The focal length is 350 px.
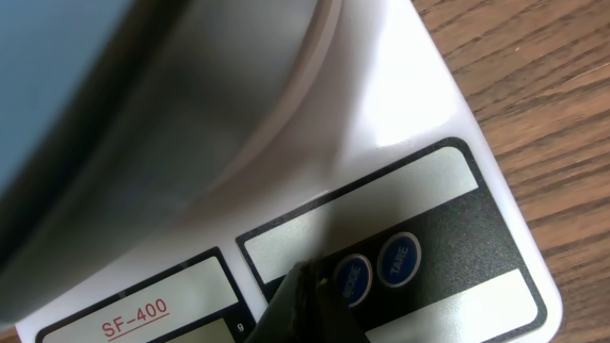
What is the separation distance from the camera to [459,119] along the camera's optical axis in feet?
0.293

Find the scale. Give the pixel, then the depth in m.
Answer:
(419, 133), 0.091 m

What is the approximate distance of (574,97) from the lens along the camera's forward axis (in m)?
0.103

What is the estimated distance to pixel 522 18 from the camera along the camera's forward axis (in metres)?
0.107

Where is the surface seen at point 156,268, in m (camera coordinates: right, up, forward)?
(-0.044, -0.029, 0.103)

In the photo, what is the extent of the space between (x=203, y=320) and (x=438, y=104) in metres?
0.090

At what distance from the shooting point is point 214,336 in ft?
0.334

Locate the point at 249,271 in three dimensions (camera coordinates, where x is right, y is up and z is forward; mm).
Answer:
(-16, -28, 99)

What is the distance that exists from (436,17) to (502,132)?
43mm

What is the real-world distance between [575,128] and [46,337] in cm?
17.6

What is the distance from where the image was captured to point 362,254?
94 millimetres

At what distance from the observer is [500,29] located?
0.356 ft

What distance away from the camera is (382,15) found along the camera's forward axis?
0.093 m

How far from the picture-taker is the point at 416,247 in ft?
0.302

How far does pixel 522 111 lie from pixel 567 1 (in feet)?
0.123
